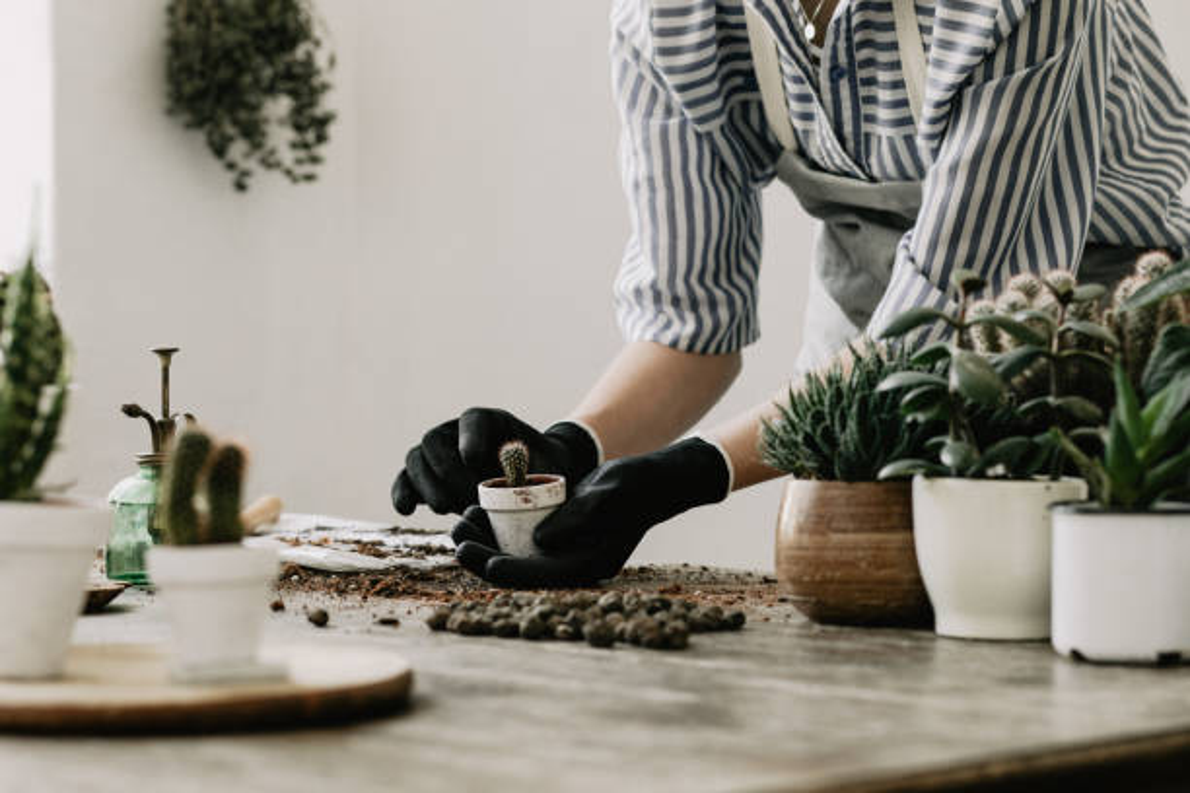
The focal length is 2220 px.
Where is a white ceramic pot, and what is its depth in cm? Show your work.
Pixel: (988, 552)
Opposite edges: (984, 481), (992, 638)
Size in pixels = √((992 − 984)² + (638 − 481)²) = 157 px
Actual size ≈ 10.3 cm
Distance = focal length × actual size ÷ size in pixels = 2220 × 10.3 ÷ 157 = 145.6 cm
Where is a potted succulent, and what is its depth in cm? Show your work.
Pixel: (994, 449)
Opposite edges: (975, 636), (1017, 278)
Size in pixels = √((1017 − 975)² + (636 − 278)²) = 360 px
Actual size ≈ 23.6 cm
Distance = focal length × actual size ÷ size in pixels = 2220 × 23.6 ÷ 360 = 145.5 cm
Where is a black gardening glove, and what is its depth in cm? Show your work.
Pixel: (599, 517)
Opposite edges: (473, 572), (726, 461)
Size in pixels = √((726 − 473)² + (572 − 461)²) = 276 px
Actual size ≈ 22.4 cm
Distance = focal length × actual size ÷ size in pixels = 2220 × 22.4 ÷ 276 = 180.2 cm
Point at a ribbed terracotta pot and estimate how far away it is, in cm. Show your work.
Pixel: (852, 554)
Opposite edges: (788, 482), (918, 626)
Size in pixels = √((918 − 788)² + (626 − 482)²) = 194 px
Actual size ≈ 13.2 cm
Distance = focal length × actual size ÷ size in pixels = 2220 × 13.2 ÷ 194 = 151.1 cm
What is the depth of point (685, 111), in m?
2.273
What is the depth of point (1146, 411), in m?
1.356
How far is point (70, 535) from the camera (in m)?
1.215
